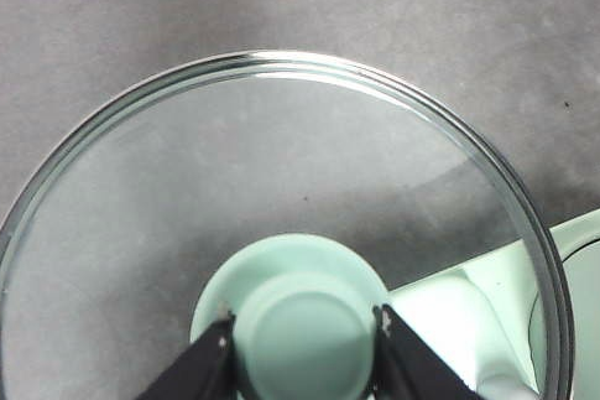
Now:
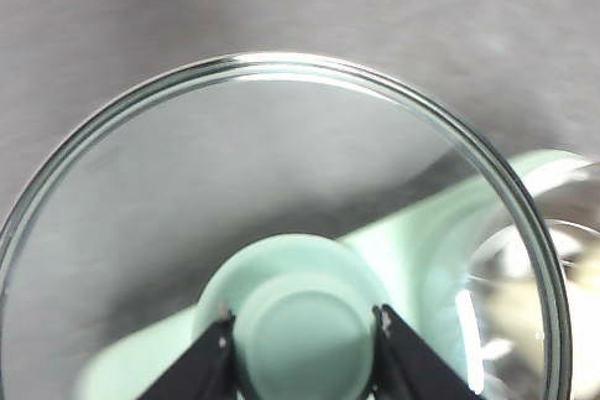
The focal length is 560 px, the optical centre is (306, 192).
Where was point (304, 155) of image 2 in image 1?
[410, 179]
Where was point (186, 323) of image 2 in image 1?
hidden
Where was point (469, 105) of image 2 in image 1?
[574, 138]
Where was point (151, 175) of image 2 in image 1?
[263, 190]
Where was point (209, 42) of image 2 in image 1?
hidden
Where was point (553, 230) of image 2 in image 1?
out of view
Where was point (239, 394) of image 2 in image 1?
moved
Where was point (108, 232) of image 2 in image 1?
[220, 242]
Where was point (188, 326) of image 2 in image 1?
hidden
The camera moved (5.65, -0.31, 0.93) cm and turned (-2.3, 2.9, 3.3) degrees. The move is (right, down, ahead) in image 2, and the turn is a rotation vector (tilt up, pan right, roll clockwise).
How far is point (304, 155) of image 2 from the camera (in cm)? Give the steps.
Same point in image 1: (410, 179)
Lens distortion: small
Without the rotation = (410, 179) rotated by (2.3, -2.9, -3.3) degrees = (380, 152)
Shift in x = 380 - 304 = 76 px
Pixels from centre = 380 - 306 = 74 px
Depth = (focal length * move right - pixels from centre * move ahead) / shift = (560 * 5.65 - 74 * 0.93) / 76 = (3164 - 68.82) / 76 = 3095.18 / 76 = 40.7 cm
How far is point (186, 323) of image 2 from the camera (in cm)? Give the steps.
Same point in image 1: hidden, so can't triangulate
Depth by eye ≈ 31.7 cm
